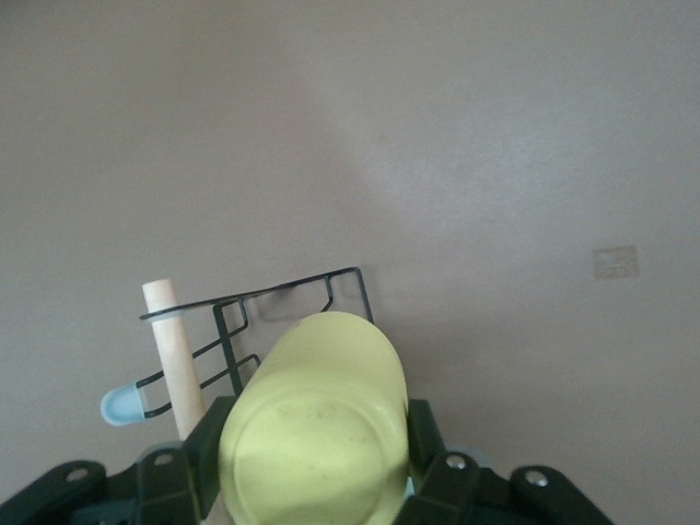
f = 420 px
Q1. Need the closer of the spot at pixel column 322, row 83 and the cup at pixel column 317, row 427 to the camera.
A1. The cup at pixel column 317, row 427

Q2. The spot at pixel column 77, row 508 vs the spot at pixel column 83, row 356: is the first one nearer the camera? (Y/N)
A2. Y

Q3. Give the 3D distance separating the spot at pixel column 83, row 356 and the cup at pixel column 317, row 427. [mm] A rough figure will do.
A3. 376 millimetres

Q4. How far apart, point to point, are the spot at pixel column 527, row 461 and the spot at pixel column 77, row 508 (mm)? A rough figure will do.
A4. 320 millimetres

